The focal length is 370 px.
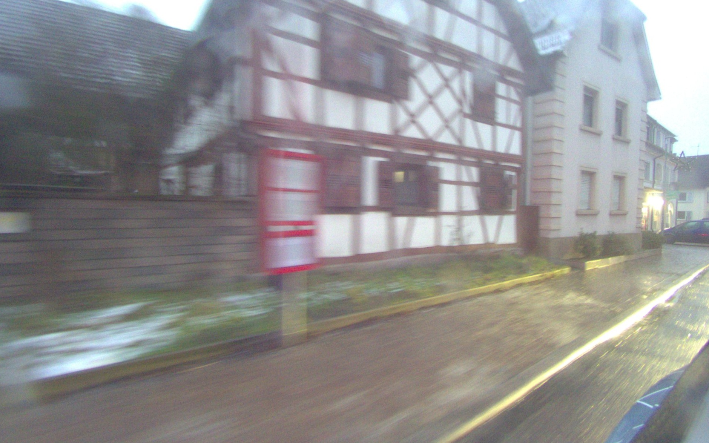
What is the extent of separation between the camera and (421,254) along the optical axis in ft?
27.0

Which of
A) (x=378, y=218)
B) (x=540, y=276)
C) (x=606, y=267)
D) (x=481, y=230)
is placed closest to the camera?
(x=378, y=218)

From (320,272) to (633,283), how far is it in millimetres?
7245

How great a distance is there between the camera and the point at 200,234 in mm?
5727

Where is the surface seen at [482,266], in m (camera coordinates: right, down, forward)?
(2.85, 0.96, 8.40)

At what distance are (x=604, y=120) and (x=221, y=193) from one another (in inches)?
526

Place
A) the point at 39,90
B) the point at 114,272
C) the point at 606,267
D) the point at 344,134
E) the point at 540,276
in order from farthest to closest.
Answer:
the point at 606,267 > the point at 540,276 > the point at 344,134 > the point at 114,272 > the point at 39,90

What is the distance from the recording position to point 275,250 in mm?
3747

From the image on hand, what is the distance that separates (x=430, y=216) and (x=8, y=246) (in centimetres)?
719

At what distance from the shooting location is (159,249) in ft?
17.8

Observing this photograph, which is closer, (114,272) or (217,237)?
(114,272)

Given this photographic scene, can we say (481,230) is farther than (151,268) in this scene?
Yes

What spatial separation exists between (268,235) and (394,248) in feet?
9.04

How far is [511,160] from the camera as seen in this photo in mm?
10356

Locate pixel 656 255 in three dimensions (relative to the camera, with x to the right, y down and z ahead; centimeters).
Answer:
(1195, 129, 1506)

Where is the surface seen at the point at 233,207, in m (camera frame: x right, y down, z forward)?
(-1.85, -0.21, 5.68)

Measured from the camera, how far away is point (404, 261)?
25.8 ft

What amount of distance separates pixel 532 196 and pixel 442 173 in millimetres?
4716

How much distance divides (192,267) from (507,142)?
27.4 ft

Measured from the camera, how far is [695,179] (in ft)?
166

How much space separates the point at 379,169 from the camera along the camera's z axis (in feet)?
24.8

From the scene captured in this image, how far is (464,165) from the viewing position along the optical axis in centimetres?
923

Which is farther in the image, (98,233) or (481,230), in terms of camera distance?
(481,230)
